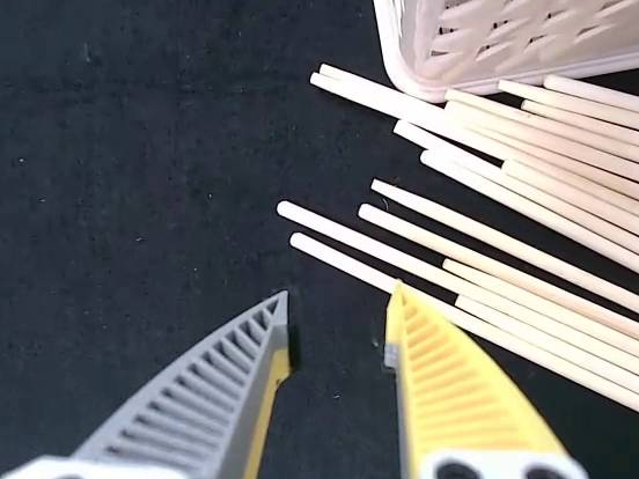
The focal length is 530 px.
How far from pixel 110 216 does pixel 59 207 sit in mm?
21

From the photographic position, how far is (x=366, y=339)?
0.633ft

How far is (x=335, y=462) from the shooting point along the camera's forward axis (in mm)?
191

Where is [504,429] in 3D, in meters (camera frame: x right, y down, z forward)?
(0.030, 0.031, 0.087)

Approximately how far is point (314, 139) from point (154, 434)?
5.35 inches

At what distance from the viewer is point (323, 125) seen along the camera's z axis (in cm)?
20.1

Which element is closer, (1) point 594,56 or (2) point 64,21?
(1) point 594,56

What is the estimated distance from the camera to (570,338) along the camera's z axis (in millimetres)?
186

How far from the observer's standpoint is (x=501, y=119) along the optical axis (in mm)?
192

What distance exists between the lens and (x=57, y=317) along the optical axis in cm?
20.3

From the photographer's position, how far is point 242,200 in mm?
201

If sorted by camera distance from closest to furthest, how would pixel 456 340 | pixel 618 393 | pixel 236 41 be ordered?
pixel 456 340 → pixel 618 393 → pixel 236 41

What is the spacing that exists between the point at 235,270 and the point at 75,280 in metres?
0.06

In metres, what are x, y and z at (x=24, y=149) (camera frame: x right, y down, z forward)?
(-0.117, -0.036, 0.210)

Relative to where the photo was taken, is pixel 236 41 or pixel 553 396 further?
pixel 236 41

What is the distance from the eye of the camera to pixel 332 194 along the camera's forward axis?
0.20 m

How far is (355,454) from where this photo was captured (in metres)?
0.19

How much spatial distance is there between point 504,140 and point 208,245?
116mm

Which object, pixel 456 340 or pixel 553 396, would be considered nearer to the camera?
pixel 456 340

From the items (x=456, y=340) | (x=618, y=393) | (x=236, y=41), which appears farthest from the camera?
(x=236, y=41)

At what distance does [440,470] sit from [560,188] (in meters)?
0.14

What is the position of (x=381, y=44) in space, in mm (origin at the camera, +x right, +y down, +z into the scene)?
(24, -75, 202)

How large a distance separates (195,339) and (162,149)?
0.243ft
